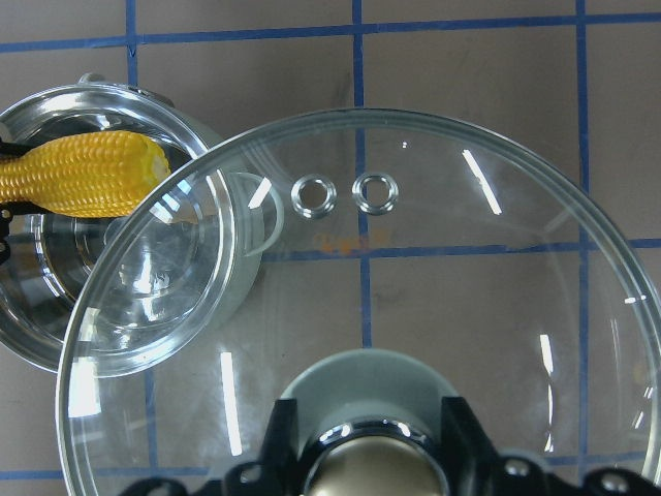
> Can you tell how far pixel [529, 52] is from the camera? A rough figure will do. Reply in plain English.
From the viewpoint of this photo, pixel [529, 52] is 20 in away.
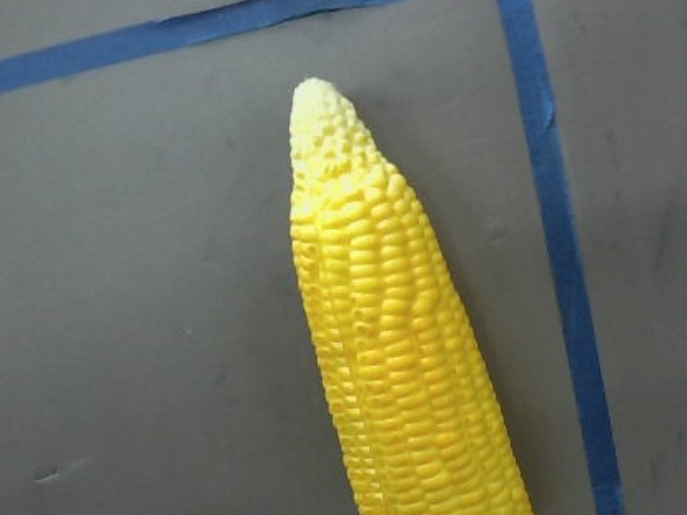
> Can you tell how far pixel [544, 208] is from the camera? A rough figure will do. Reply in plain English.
From the viewpoint of this photo, pixel [544, 208] is 9 in away.
